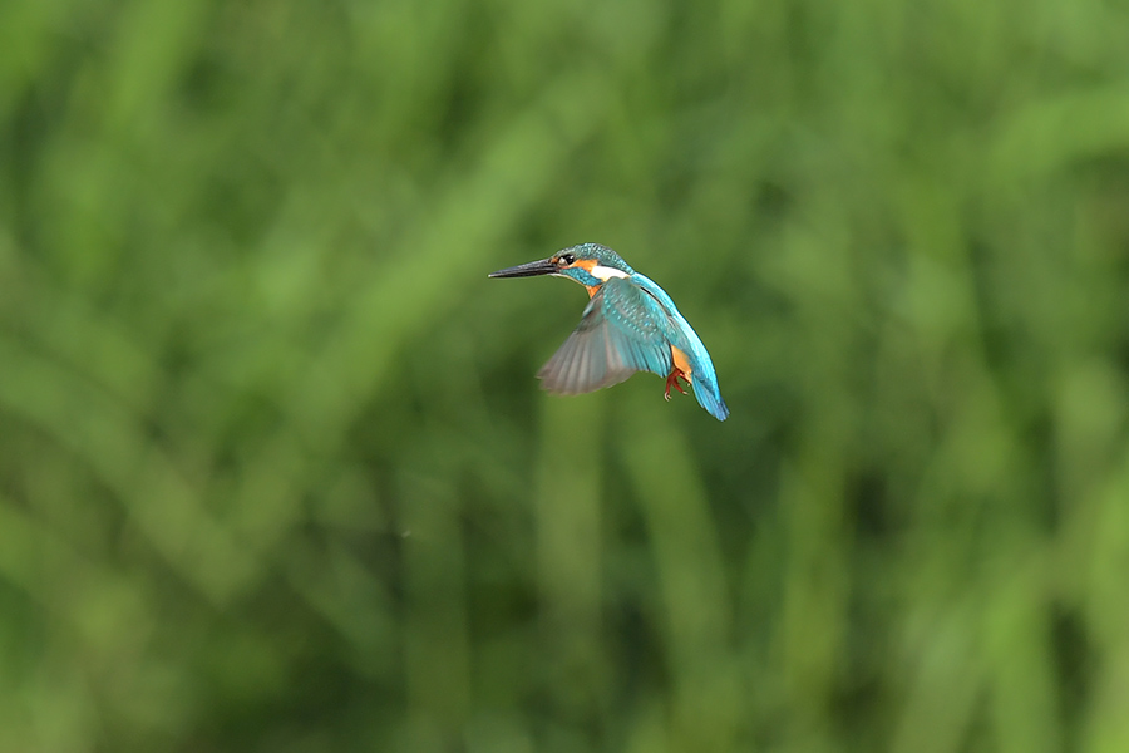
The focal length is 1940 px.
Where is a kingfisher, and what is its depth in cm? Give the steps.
Position in the image: (622, 329)
Endpoints: (522, 264), (728, 409)
Size in pixels = √((728 - 522)² + (409 - 264)²) = 252 px
Physical size ≈ 14.0 cm
Distance from the camera = focal length · physical size / size in pixels = 1940 · 14.0 / 252 = 107.8 cm
